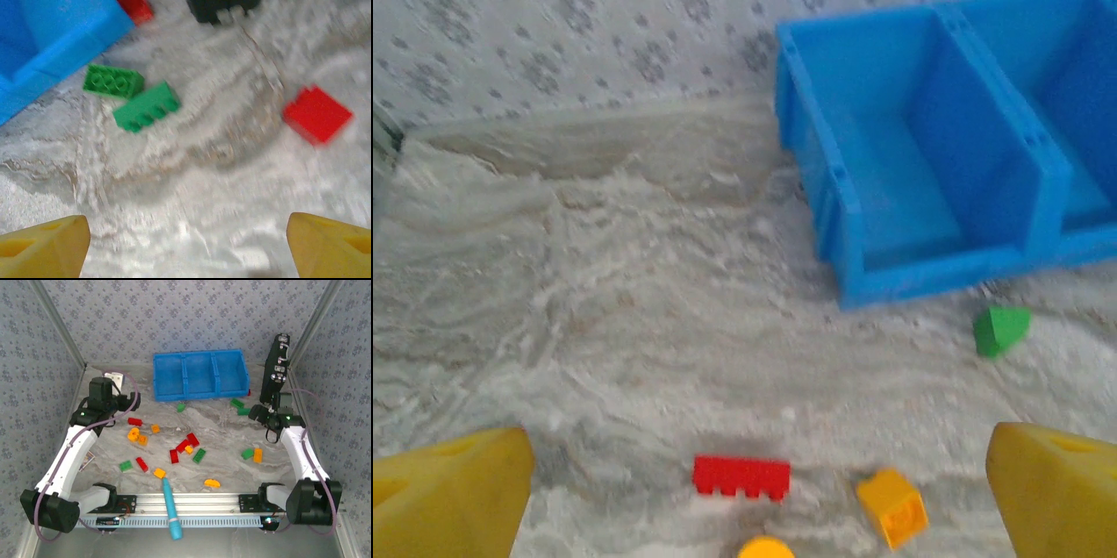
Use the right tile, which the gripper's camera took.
Vertically, in the tool's frame, how far is it from the tool tip's line to the red brick at pixel column 742, row 476? Answer in inches. No need to be exact. Answer: down by 7
Along the tool's pointing axis, how far past the tip is the orange brick at pixel column 891, row 507? Answer in inches. No need to be exact. Leave out the unit. Answer: 5
find the forward offset of the red brick at pixel column 742, row 476 from the fingertips along the gripper's pointing direction
Answer in inches. No need to be exact. Leave out the unit. Answer: 6
Tell me which way, left or right, the TCP should go for the orange brick at pixel column 891, row 507. Answer: right
Hand frame: the orange brick at pixel column 891, row 507's up/down offset from the tool axis? Answer in inches. No need to be exact. Answer: down by 7
